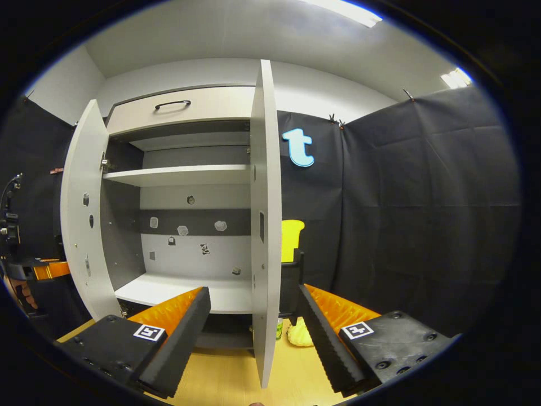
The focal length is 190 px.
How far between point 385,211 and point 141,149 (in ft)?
3.861

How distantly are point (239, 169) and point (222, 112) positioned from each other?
0.187 m

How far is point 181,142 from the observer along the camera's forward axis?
576 millimetres

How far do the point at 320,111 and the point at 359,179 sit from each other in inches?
23.10

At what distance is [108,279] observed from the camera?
301 mm

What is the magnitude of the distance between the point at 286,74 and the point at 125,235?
155.9 centimetres

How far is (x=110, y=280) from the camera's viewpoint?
32.4 cm

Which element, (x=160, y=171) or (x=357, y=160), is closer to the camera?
(x=160, y=171)

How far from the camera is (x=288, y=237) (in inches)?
37.97

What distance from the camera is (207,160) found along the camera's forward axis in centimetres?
67.8

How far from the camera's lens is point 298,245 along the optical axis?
981 millimetres

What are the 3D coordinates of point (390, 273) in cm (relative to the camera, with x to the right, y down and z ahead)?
(63.0, 40.0, 71.2)

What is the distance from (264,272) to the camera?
0.687ft

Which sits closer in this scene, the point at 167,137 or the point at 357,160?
the point at 167,137

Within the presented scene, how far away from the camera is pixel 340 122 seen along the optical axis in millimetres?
1077

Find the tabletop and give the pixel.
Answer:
(223, 378)

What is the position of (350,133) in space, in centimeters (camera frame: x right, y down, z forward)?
(53.5, -51.0, 102.2)

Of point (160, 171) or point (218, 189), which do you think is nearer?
point (160, 171)
